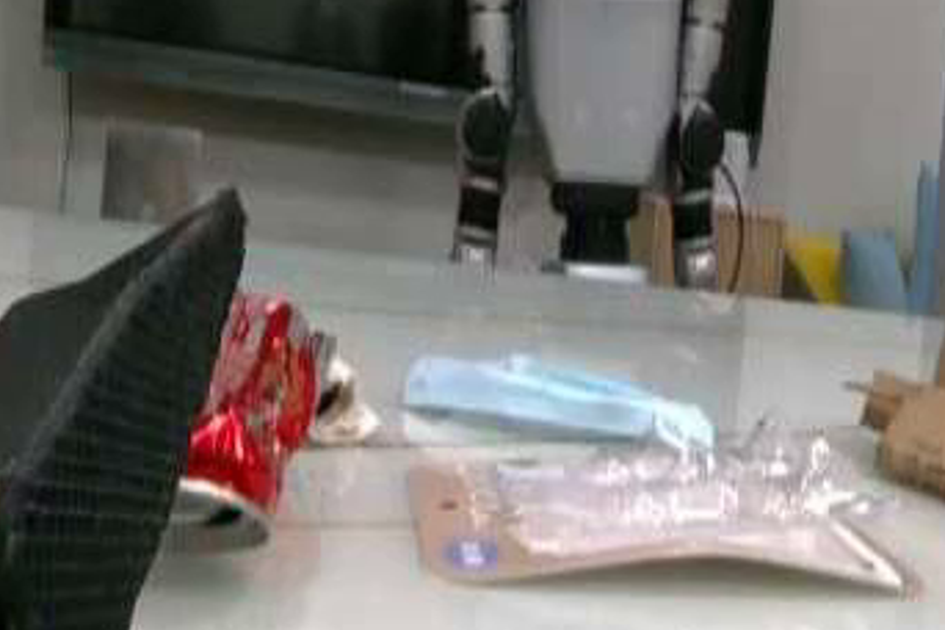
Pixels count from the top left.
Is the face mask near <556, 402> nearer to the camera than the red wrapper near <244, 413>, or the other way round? the red wrapper
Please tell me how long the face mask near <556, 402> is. 6.6 in
